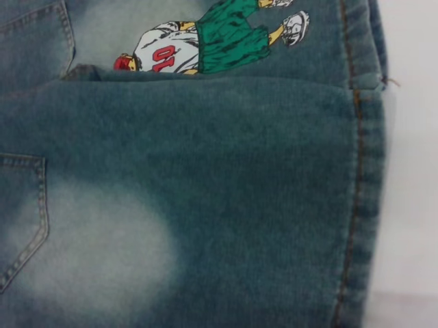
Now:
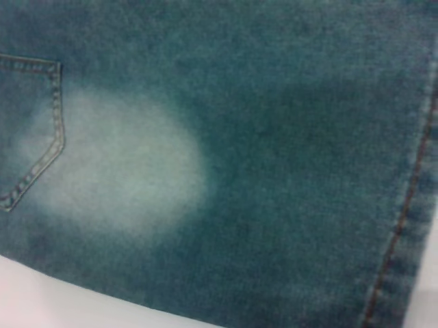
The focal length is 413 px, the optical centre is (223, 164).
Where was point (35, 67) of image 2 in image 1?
[22, 162]
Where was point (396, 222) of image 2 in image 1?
[338, 290]
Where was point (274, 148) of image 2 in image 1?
[233, 228]
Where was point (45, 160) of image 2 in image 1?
[31, 247]
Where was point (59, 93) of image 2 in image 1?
[44, 185]
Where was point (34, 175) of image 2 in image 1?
[21, 262]
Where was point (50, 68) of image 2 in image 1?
[36, 163]
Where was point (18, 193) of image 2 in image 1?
[7, 279]
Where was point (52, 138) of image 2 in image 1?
[37, 226]
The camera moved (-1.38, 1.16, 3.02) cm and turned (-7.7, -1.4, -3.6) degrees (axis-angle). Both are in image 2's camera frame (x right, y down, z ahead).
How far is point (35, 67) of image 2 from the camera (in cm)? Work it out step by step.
Same point in image 1: (22, 162)
Lens distortion: small
Without the rotation = (22, 162) rotated by (7.7, 1.4, 3.6) degrees = (34, 94)
Parallax in y = 94 − 67 = 27 px
Pixels from centre = 94 − 164 = -70 px
Depth = (focal length × move down − pixels from centre × move ahead) / parallax = (413 × 1.16 − (-70) × 3.02) / 27 = (479.08 − (-211.4)) / 27 = 690.48 / 27 = 25.6 cm
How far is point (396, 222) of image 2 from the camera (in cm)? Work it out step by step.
Same point in image 1: (338, 290)
Lens distortion: small
Without the rotation = (338, 290) rotated by (7.7, 1.4, 3.6) degrees = (339, 239)
Parallax in x = 339 − 396 = -57 px
Pixels from centre = 339 − 223 = 116 px
Depth = (focal length × move right − pixels from centre × move ahead) / parallax = (413 × (-1.38) − 116 × 3.02) / (-57) = (-569.94 − 350.32) / (-57) = -920.26 / (-57) = 16.1 cm
